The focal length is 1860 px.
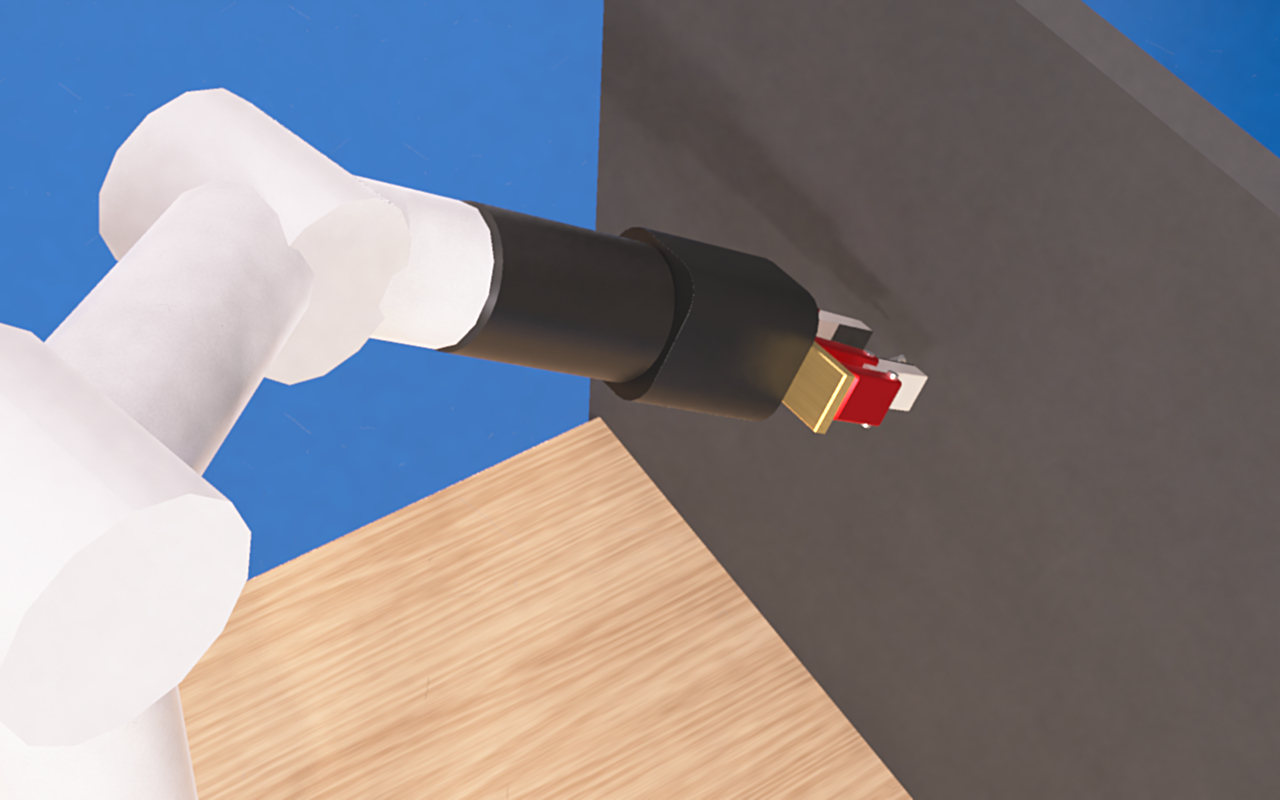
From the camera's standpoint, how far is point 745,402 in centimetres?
66.8

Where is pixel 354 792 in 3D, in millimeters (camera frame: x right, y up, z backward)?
(-145, -199, -947)

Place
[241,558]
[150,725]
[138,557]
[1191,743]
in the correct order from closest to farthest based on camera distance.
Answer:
1. [138,557]
2. [241,558]
3. [150,725]
4. [1191,743]

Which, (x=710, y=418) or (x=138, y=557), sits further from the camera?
(x=710, y=418)

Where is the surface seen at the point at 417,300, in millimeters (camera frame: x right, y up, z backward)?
(-68, 30, -566)

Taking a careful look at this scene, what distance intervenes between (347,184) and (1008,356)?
0.304 metres

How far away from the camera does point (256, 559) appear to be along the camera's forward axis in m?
2.184

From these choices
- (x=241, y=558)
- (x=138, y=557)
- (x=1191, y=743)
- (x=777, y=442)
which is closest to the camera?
(x=138, y=557)

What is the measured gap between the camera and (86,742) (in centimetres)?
40.9

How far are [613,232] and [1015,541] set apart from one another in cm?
31.5

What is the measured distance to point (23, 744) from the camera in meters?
0.407

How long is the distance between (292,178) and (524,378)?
6.119ft

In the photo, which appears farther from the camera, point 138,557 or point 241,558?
point 241,558

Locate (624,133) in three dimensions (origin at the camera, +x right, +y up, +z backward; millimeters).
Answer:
(-8, 134, -936)

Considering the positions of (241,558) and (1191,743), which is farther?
(1191,743)

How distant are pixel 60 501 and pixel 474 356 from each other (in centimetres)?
25.4

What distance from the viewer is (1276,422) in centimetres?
61.0

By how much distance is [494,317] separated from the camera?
1.916ft

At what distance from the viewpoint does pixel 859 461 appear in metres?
0.863

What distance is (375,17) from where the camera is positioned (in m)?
2.854

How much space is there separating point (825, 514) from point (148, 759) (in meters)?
0.527

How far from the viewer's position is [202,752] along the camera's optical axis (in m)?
0.958

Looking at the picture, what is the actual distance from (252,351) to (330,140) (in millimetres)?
2255
